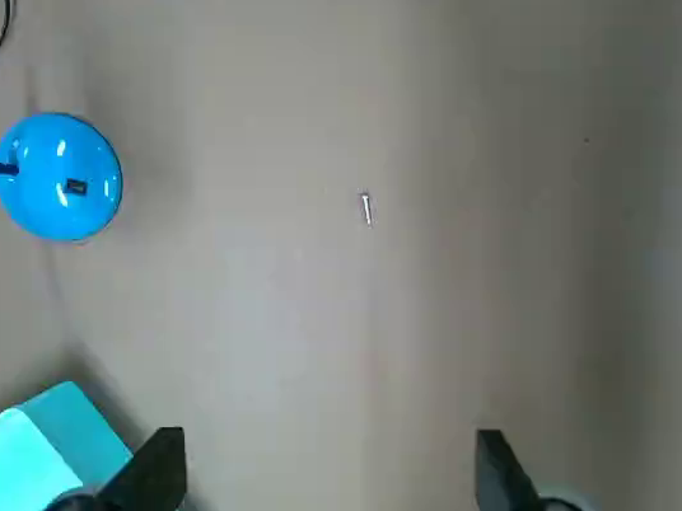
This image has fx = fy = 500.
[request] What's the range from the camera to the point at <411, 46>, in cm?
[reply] 53.9 cm
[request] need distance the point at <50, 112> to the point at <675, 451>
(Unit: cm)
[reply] 85.1 cm
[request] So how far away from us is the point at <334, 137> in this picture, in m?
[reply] 0.557 m
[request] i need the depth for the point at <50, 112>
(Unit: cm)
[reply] 56.9 cm
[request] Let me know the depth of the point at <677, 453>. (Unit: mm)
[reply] 592 mm
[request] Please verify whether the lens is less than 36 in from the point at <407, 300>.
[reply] yes
